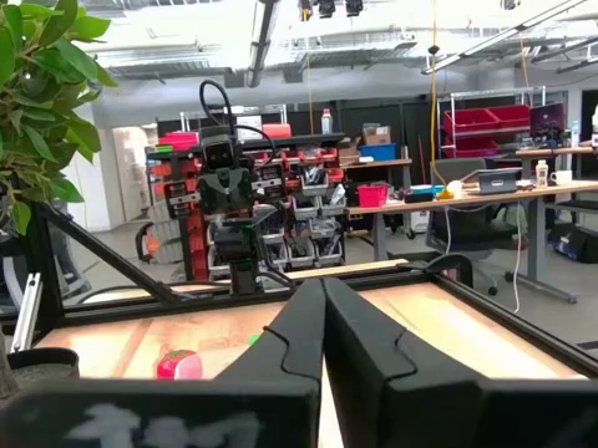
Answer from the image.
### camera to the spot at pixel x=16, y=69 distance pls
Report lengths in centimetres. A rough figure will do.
28 centimetres

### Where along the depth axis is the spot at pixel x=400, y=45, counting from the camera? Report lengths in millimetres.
4871 millimetres

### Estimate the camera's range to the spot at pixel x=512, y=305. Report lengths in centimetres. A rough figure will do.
270 centimetres

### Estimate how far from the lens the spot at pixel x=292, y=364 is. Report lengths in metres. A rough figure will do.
0.06 metres

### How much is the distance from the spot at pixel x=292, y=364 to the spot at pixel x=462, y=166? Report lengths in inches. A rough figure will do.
125 inches

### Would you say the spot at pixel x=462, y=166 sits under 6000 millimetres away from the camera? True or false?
True

